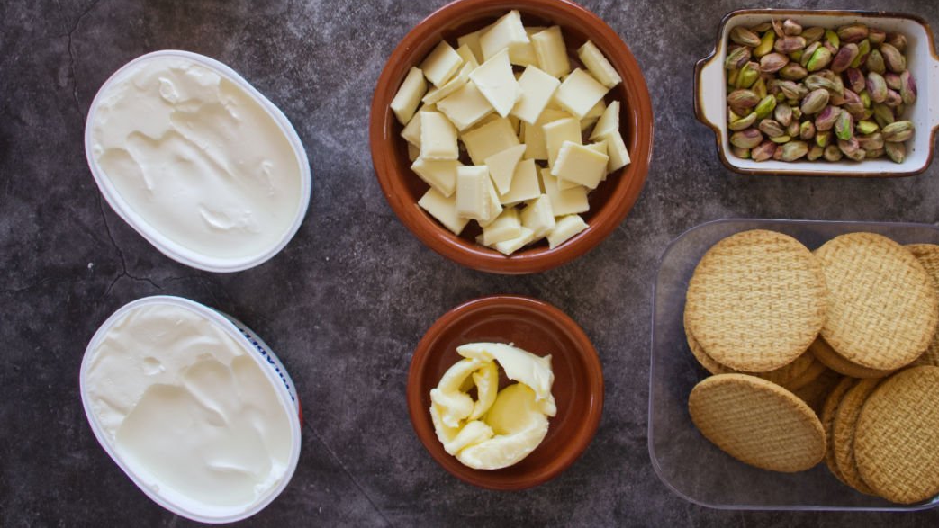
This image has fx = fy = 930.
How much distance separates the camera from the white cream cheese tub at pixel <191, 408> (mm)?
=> Roughly 451 millimetres.
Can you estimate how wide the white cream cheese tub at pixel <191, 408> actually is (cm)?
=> Somewhere near 9.0 centimetres.
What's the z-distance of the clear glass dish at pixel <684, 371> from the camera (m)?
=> I'd estimate 0.448 metres.
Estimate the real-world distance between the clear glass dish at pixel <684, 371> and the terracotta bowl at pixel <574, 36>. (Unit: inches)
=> 6.6 inches
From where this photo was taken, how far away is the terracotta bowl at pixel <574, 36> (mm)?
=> The camera is 447 millimetres from the terracotta bowl at pixel <574, 36>.
